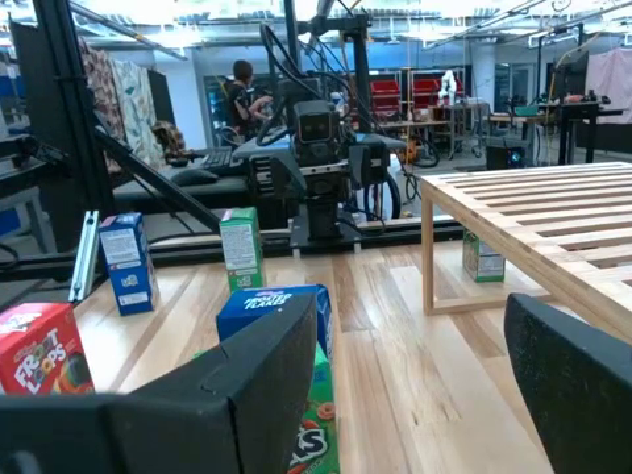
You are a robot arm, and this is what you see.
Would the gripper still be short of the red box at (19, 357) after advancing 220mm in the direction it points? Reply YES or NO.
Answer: NO.
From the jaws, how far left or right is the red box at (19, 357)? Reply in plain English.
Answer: Looks like 234mm to the left.
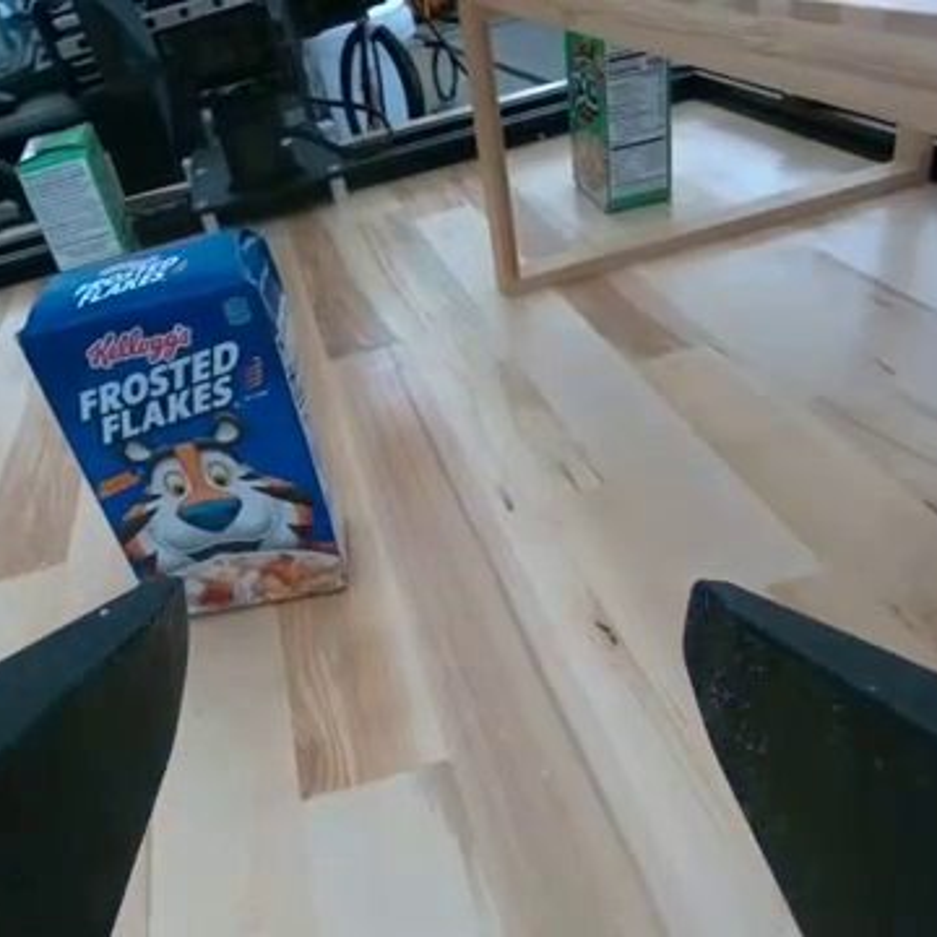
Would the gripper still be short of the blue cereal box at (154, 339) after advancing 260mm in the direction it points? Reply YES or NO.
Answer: NO.
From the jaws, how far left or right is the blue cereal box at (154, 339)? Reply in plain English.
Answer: Looks like 73mm to the left.
